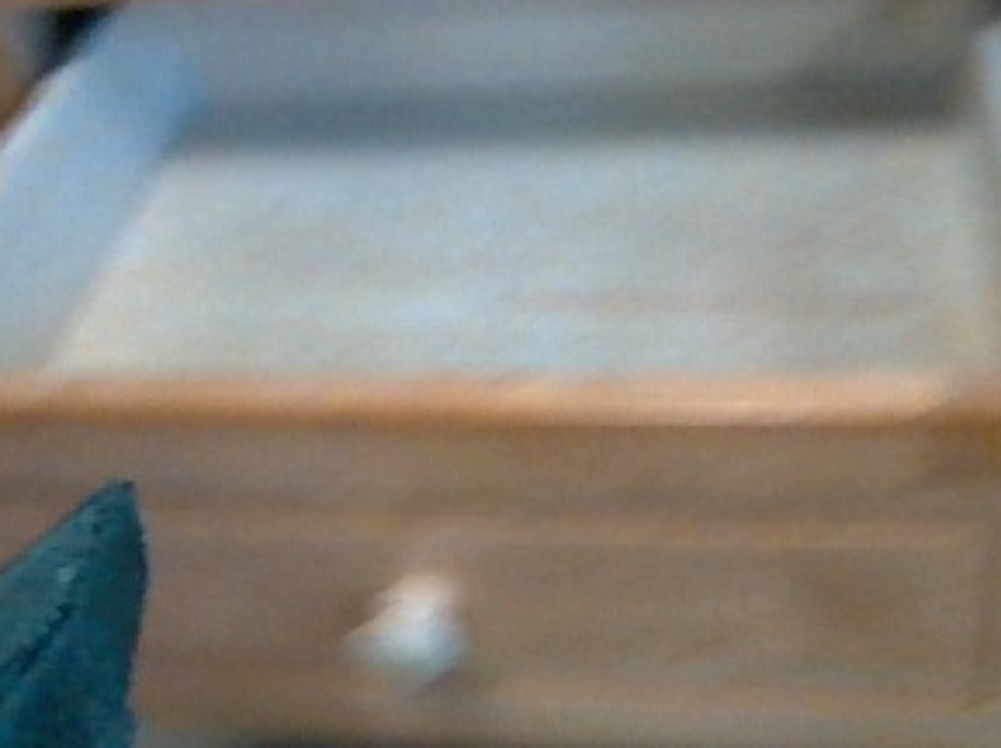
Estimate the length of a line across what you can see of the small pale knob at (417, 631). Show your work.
True size: about 2.9 cm
Edges: (389, 673), (457, 576)
Size in pixels = sqrt((457 - 389)^2 + (673 - 576)^2) = 118 px
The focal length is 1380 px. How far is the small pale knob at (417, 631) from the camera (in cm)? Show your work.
Depth = focal length * true size / size in pixels = 1380 * 2.9 / 118 = 33.9 cm
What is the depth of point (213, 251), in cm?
54.3
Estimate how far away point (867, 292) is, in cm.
47.0
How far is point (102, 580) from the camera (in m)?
0.09
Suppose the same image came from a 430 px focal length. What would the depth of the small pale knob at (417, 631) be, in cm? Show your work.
Depth = focal length * true size / size in pixels = 430 * 2.9 / 118 = 10.6 cm
